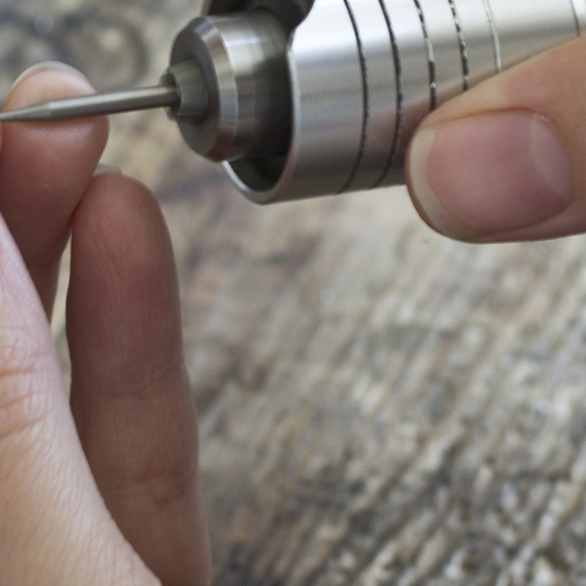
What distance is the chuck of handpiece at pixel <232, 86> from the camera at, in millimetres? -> 203 mm.
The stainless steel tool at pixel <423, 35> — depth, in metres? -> 0.206 m.
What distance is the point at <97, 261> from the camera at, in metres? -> 0.228 m.
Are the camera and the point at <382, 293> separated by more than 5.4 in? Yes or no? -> Yes.
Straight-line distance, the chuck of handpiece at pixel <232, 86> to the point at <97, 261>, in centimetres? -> 3.6 cm.
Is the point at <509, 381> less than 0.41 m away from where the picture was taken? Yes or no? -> Yes.
